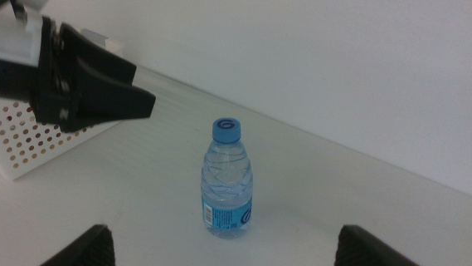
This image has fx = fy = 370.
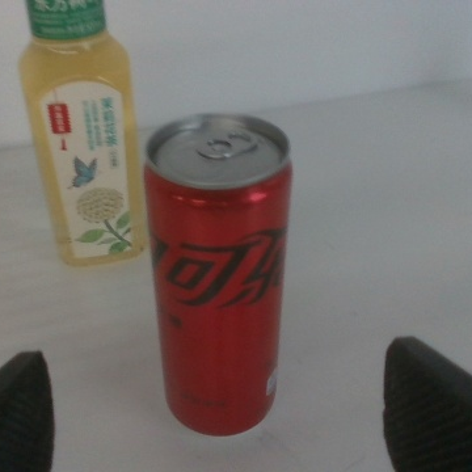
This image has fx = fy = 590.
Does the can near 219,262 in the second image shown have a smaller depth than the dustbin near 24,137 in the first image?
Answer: yep
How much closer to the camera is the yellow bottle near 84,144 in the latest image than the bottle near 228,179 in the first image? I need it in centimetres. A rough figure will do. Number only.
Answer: 10
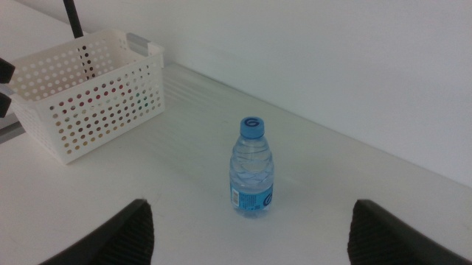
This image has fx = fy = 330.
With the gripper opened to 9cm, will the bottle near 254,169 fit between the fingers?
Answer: yep
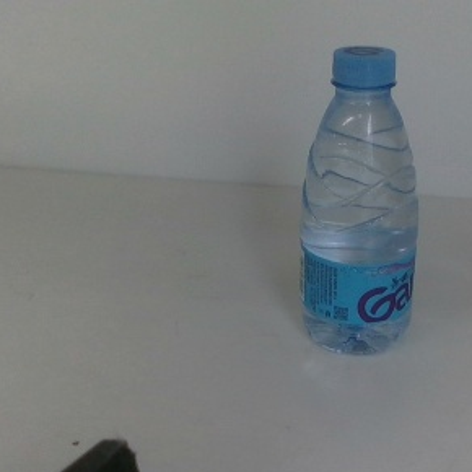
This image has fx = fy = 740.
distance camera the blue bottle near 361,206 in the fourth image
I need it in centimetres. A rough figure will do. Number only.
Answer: 38
